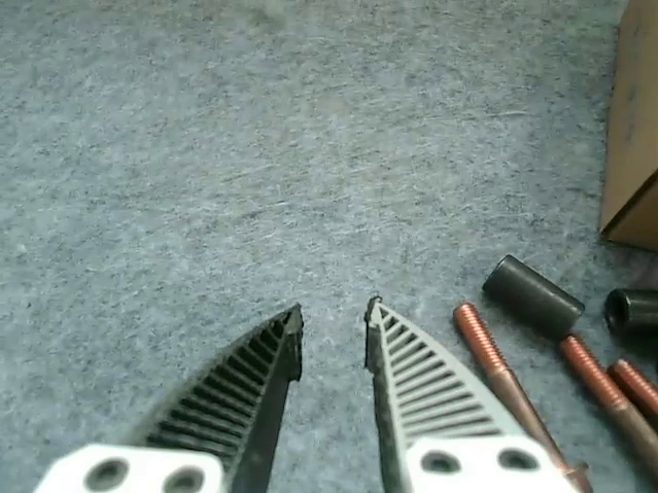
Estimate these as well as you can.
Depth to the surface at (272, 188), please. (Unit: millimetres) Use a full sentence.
The surface at (272, 188) appears at a camera distance of 230 millimeters.

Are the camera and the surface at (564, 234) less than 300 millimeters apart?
yes

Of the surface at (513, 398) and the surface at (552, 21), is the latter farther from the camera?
yes

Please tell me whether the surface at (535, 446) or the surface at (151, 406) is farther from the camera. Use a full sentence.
Between the surface at (535, 446) and the surface at (151, 406), the greater distance from the camera belongs to the surface at (151, 406).

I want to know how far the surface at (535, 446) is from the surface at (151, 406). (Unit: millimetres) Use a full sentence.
The direct distance between the surface at (535, 446) and the surface at (151, 406) works out to 152 millimeters.

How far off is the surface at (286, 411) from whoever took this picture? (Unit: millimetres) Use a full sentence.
From the lens, the surface at (286, 411) is about 179 millimeters away.

